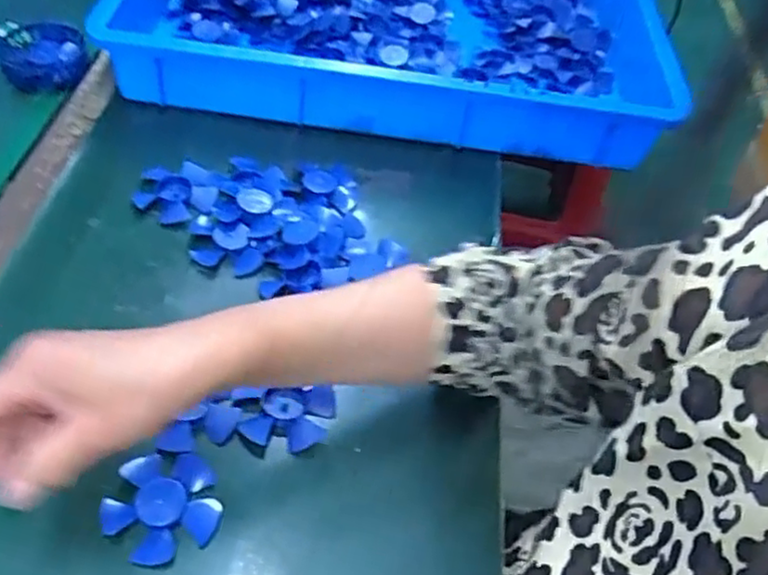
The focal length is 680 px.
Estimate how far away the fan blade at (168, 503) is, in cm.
42.7
